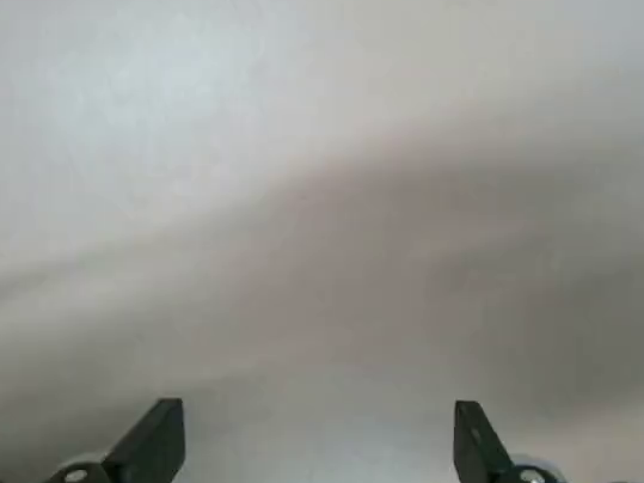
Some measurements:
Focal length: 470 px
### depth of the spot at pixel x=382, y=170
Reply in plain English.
The distance from the camera to the spot at pixel x=382, y=170 is 285 mm.

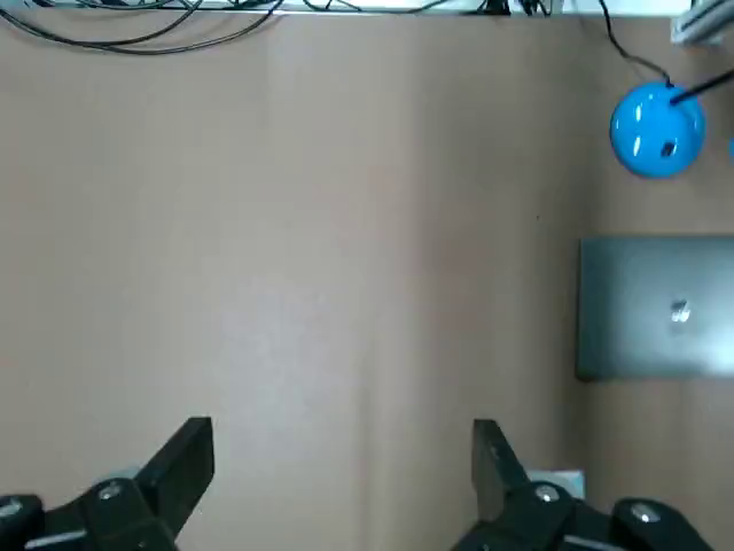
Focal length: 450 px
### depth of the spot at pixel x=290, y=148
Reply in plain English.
The distance from the camera to the spot at pixel x=290, y=148 is 659 mm.

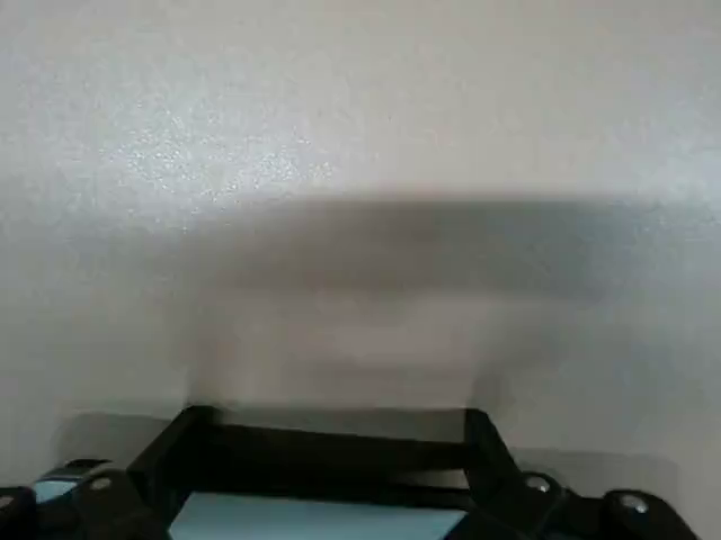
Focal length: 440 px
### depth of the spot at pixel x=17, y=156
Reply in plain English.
The distance from the camera to the spot at pixel x=17, y=156 is 130 mm.

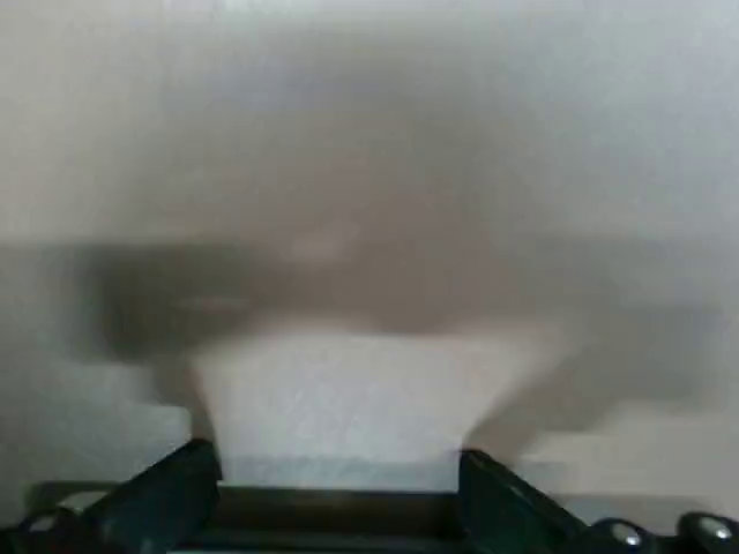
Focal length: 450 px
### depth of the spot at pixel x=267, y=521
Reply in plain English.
The distance from the camera to the spot at pixel x=267, y=521 is 138 mm.

